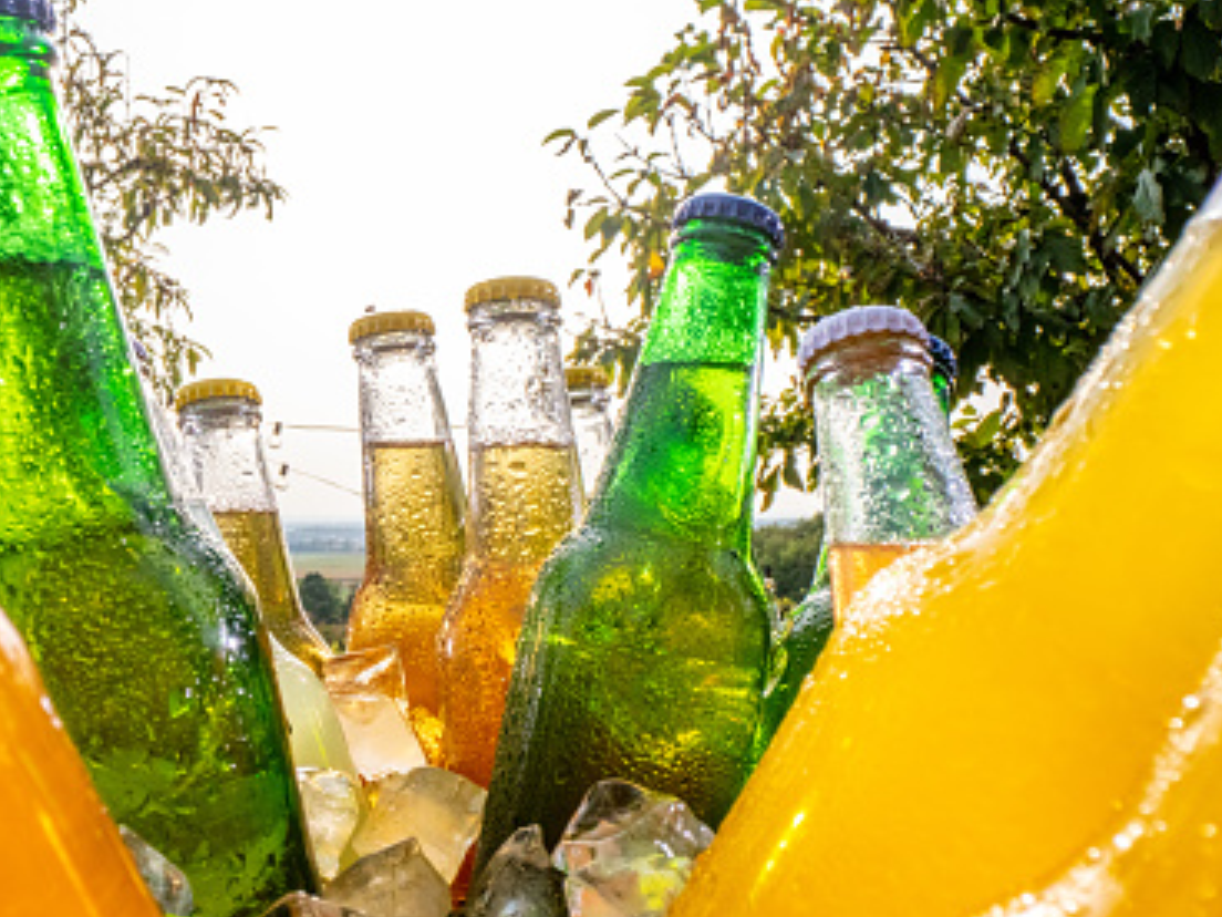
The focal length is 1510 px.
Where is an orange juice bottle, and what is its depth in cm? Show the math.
Location: (503, 509)
Endpoints: (476, 782), (529, 277)
Span in the image = √((529 − 476)² + (782 − 277)²) = 508 px
True span ≈ 14.0 cm
Depth = focal length × true span / span in the image = 1510 × 14.0 / 508 = 41.6 cm
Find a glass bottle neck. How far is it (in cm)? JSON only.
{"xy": [1, 284], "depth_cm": 25.6}
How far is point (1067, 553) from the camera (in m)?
0.166
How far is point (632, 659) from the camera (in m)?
0.326
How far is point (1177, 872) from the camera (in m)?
0.147
